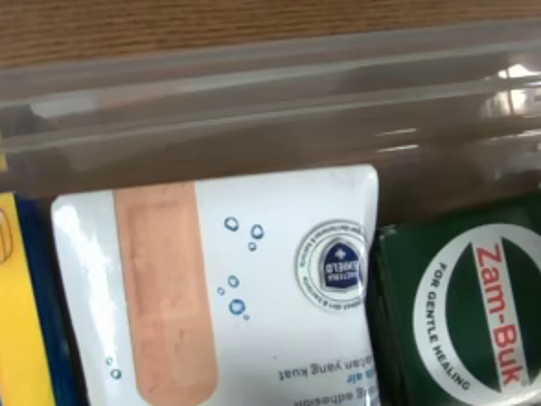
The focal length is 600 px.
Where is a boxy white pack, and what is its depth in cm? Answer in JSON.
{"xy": [212, 265], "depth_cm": 14.8}
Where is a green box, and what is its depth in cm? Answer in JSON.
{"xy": [473, 307], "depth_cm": 17.7}
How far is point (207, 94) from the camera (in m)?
0.19
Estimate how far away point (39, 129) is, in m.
0.18
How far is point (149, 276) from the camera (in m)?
0.14
